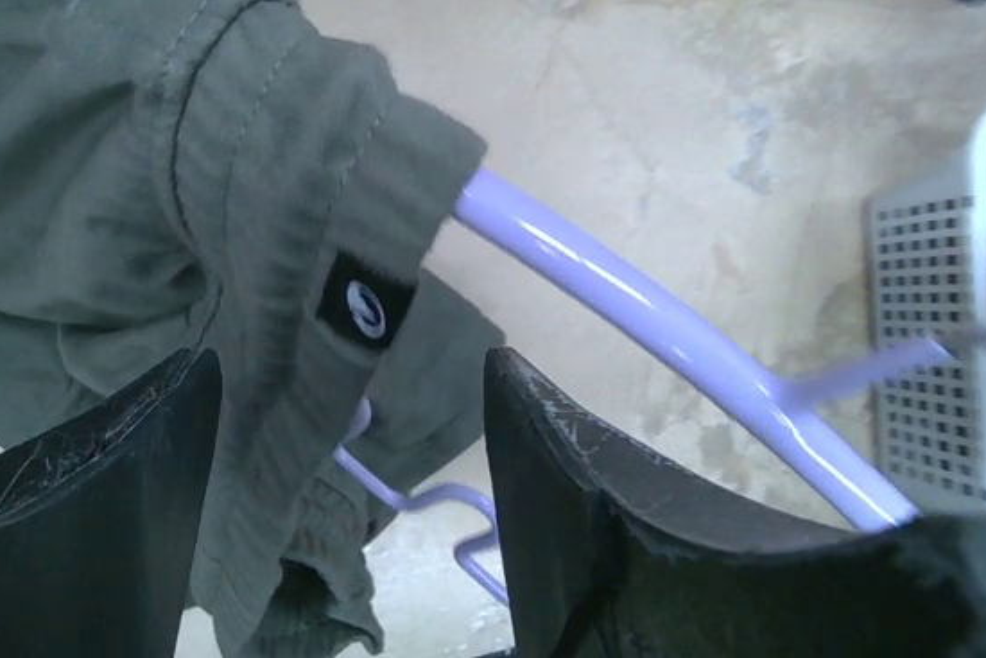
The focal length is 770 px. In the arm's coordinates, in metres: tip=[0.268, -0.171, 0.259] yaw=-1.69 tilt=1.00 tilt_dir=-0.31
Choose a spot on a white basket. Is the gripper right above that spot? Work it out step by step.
White basket: at (934, 226)
Where the gripper would land: (231, 351)
Error right in the picture ≈ 0.392 m
Error up in the picture ≈ 0.070 m
Picture right, in the arm's axes = (cos(yaw), sin(yaw)) = (cos(-1.69), sin(-1.69)) = (-0.119, -0.993)
Picture up, in the arm's axes = (-sin(yaw), cos(yaw)) = (0.993, -0.119)
Move = error right · picture right + error up · picture up = 0.392 · (-0.119, -0.993) + 0.070 · (0.993, -0.119) = (0.023, -0.398) m
New position = tip + move = (0.268, -0.171) + (0.023, -0.398) = (0.291, -0.569) m
Length of the move = √(0.023² + (-0.398)²) = 0.399 m
Lined up (within 0.02 m)? 0.399 ≥ 0.02, so no
